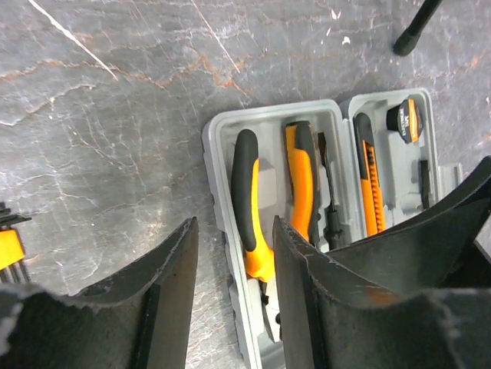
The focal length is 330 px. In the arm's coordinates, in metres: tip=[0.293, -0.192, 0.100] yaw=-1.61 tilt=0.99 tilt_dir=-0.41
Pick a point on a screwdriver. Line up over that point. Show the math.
Screwdriver: at (333, 230)
Going straight down, the gripper lands at: (171, 214)
Gap right in the image ≈ 0.134 m
Gap up in the image ≈ -0.017 m
Image right, in the arm's axes = (cos(yaw), sin(yaw)) = (cos(-1.61), sin(-1.61)) = (-0.039, -0.999)
Image up, in the arm's axes = (-sin(yaw), cos(yaw)) = (0.999, -0.039)
Move = gap right × image right + gap up × image up = 0.134 × (-0.039, -0.999) + (-0.017) × (0.999, -0.039) = (-0.022, -0.133) m
Target = tip + move = (0.293, -0.192) + (-0.022, -0.133) = (0.271, -0.325) m
Length of the move = √((-0.022)² + (-0.133)²) = 0.135 m
Lined up to begin with (within 0.02 m)? 0.135 ≥ 0.02, so no
